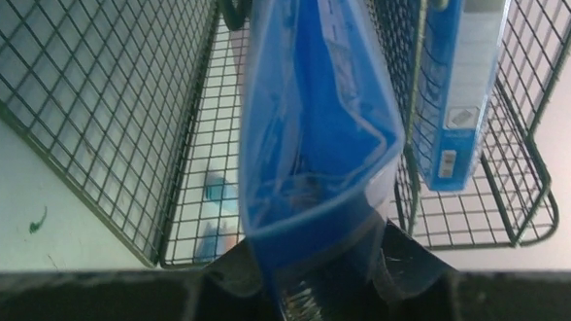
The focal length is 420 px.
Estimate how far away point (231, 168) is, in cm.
41.0
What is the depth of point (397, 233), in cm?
9.8
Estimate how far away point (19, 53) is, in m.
0.154
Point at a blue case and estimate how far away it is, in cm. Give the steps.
Position in the image: (464, 27)
Endpoints: (423, 38), (497, 53)
Size in the image = √((497 − 423)² + (53 − 38)²) = 76 px
True size ≈ 2.9 cm
Depth = focal length × true size ÷ size in the image = 420 × 2.9 ÷ 76 = 16.0 cm
